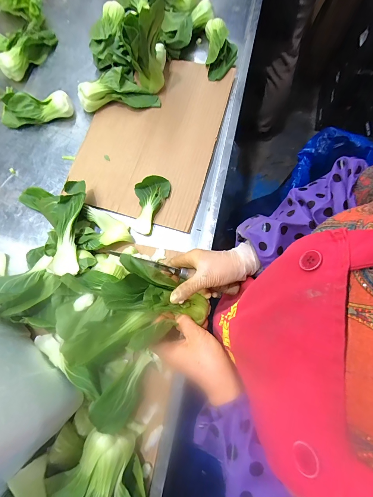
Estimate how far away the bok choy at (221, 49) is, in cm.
57.2
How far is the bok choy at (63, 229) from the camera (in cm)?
46.0
